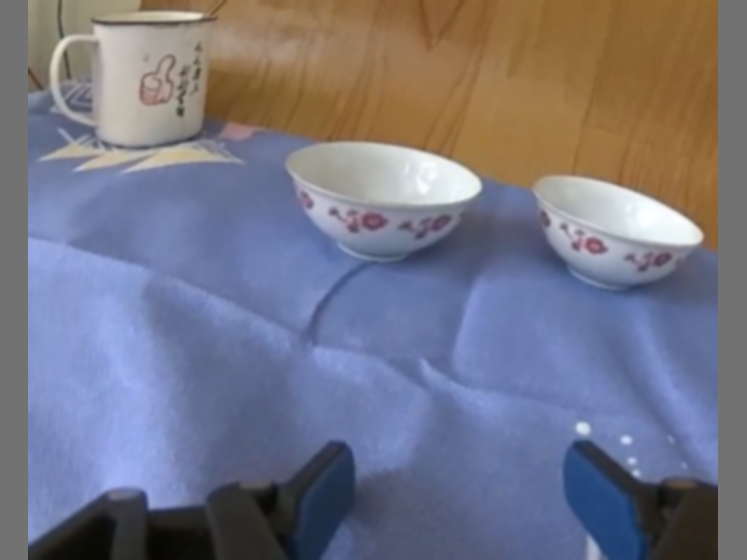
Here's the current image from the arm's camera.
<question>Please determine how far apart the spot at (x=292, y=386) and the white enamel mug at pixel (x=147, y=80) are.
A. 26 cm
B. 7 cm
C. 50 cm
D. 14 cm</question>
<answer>A.</answer>
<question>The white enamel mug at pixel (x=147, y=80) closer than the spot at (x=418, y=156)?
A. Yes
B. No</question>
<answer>B.</answer>
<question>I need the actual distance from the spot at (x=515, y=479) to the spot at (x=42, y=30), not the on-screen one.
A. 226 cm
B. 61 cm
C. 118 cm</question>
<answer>B.</answer>
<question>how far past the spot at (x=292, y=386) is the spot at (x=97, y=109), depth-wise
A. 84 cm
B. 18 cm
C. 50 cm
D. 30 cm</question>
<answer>B.</answer>
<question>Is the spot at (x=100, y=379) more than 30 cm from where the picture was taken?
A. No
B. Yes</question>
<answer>A.</answer>
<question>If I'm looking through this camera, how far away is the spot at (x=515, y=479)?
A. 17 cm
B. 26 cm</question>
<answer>A.</answer>
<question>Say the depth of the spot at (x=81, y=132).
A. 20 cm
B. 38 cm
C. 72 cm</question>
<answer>B.</answer>
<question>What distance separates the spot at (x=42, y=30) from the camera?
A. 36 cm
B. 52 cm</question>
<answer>B.</answer>
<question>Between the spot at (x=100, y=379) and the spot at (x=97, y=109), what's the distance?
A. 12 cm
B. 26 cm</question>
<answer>B.</answer>
